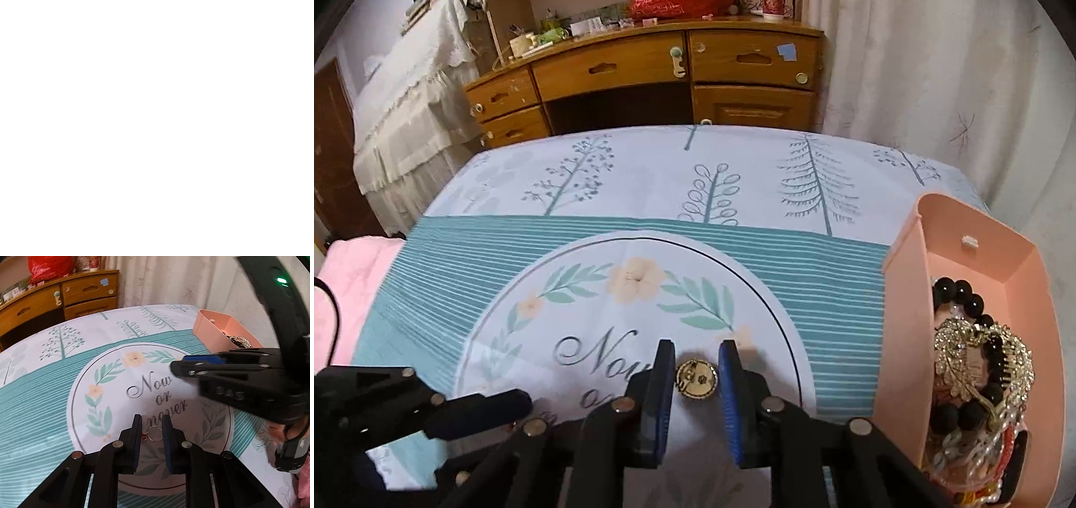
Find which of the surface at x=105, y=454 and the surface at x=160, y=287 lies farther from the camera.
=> the surface at x=160, y=287
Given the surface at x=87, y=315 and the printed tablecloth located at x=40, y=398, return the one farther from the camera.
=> the surface at x=87, y=315
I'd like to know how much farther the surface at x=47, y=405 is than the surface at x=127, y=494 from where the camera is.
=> 34 millimetres
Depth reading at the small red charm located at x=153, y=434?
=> 123 millimetres
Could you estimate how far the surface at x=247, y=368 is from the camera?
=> 79 millimetres
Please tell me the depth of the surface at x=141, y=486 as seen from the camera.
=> 89 millimetres
